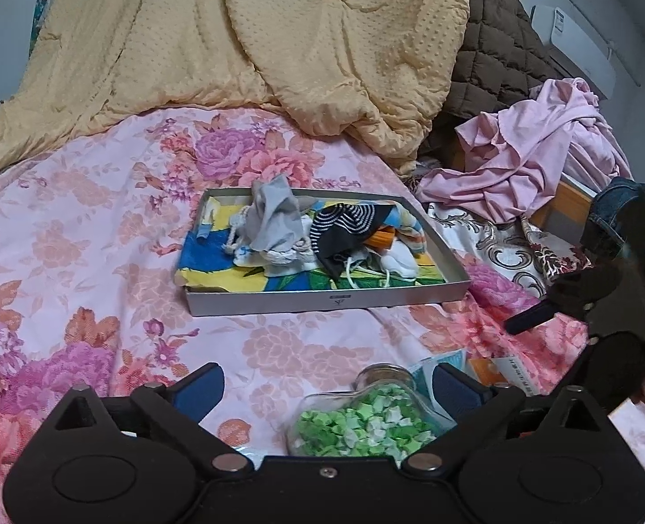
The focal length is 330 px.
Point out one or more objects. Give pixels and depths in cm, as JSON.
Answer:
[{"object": "jar", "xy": [363, 423], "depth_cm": 22.7}]

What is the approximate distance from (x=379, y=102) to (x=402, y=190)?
237 mm

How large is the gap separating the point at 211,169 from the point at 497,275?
508mm

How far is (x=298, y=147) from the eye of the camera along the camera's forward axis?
65.1cm

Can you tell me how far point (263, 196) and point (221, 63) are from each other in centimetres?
48.2

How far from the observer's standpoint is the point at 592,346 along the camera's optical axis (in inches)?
6.43

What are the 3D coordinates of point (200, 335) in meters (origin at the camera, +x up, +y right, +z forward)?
(-0.074, -0.126, 0.319)

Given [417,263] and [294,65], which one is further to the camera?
[294,65]

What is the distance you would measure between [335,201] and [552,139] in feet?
1.519

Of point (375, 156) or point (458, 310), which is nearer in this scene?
point (458, 310)

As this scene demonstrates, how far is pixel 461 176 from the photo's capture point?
0.624 meters

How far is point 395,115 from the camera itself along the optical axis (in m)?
0.686

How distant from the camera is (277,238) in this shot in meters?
0.395

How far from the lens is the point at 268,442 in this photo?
23.5 centimetres

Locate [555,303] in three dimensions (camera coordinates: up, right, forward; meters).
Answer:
(-0.033, 0.202, 0.236)

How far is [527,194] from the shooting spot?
1.763ft

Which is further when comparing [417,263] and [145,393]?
[417,263]

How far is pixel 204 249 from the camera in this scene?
42.2 centimetres
